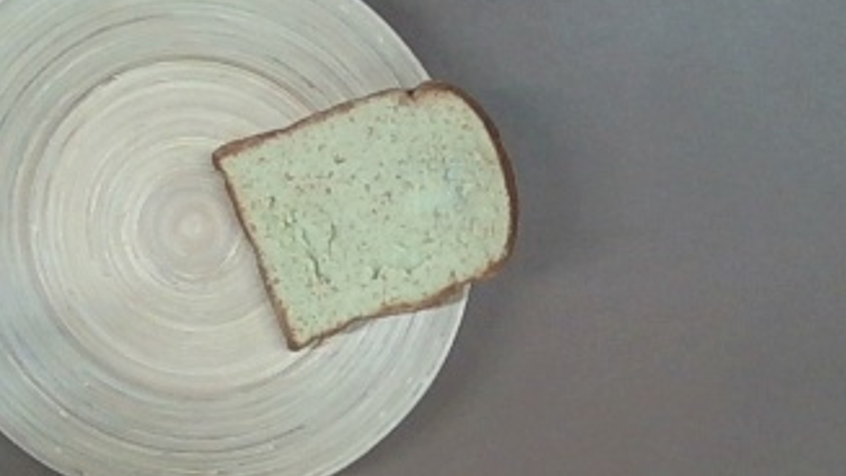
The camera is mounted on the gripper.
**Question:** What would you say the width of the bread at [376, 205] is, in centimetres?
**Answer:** Something like 14.0 cm.

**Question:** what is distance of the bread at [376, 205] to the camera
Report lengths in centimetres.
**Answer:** Around 51.0 cm.

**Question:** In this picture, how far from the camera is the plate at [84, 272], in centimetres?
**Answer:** The camera is 56.0 cm from the plate at [84, 272].

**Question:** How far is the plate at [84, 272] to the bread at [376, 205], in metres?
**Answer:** 0.172 m

